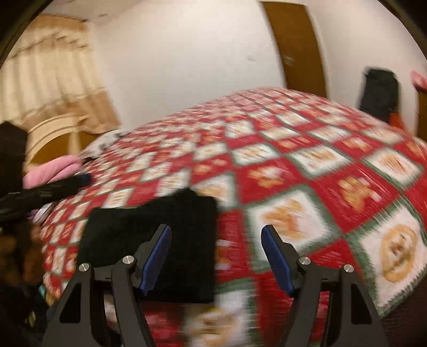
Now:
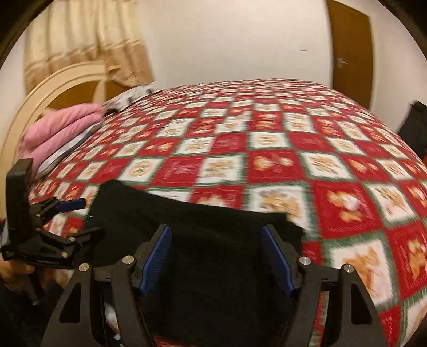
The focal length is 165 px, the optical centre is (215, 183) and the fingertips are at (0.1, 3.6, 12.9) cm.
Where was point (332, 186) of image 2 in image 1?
[256, 167]
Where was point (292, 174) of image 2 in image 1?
[223, 169]
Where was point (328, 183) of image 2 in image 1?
[252, 166]
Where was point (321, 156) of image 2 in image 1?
[252, 148]
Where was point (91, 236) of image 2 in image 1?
[87, 253]
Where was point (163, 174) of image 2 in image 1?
[134, 197]
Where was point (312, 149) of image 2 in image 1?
[245, 145]
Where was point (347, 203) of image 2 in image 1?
[268, 174]
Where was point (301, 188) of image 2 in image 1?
[229, 176]
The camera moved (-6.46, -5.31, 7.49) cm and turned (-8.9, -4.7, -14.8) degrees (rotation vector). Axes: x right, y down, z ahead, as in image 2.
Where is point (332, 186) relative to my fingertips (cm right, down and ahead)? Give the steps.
Match in image 1: (256, 167)
Lens distortion: too large to triangulate
Depth by eye ≈ 19.1 cm
Right of the camera ≈ 16.8 cm
Down from the camera ≈ 0.4 cm
Offset = (right, down, depth) - fingertips = (16.8, 0.4, 19.1) - (0.1, 3.6, 12.9) = (16.7, -3.2, 6.2) cm
Would closing now pinch that exact spot? no
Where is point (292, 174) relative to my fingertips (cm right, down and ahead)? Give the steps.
Match in image 1: (223, 169)
Lens distortion: too large to triangulate
Depth by eye ≈ 23.2 cm
Right of the camera ≈ 11.9 cm
Down from the camera ≈ -1.4 cm
Offset = (right, down, depth) - fingertips = (11.9, -1.4, 23.2) - (0.1, 3.6, 12.9) = (11.8, -5.0, 10.3) cm
Would closing now pinch that exact spot? no
